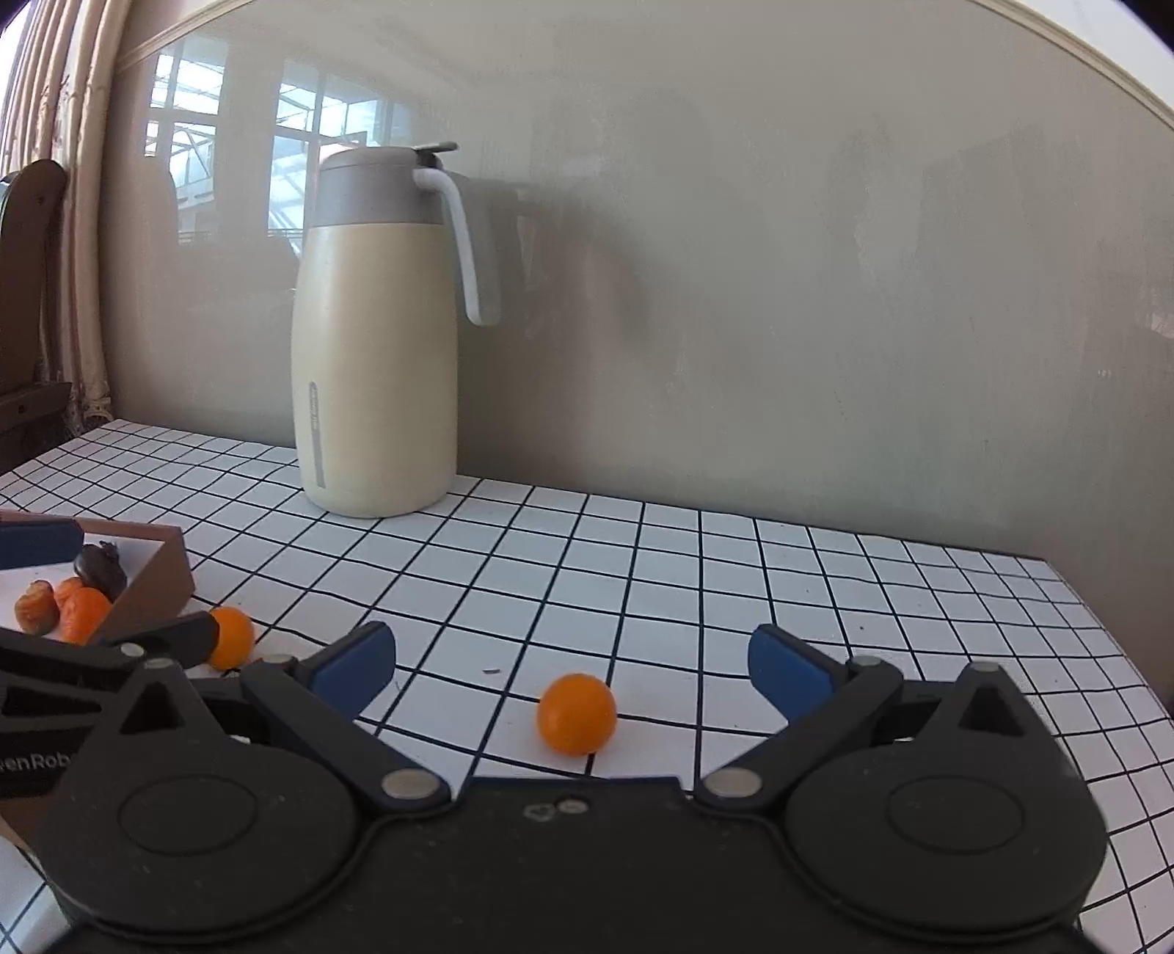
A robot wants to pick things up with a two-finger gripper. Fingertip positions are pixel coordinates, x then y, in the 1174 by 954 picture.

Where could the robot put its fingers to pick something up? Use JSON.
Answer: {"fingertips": [[512, 723], [636, 737]]}

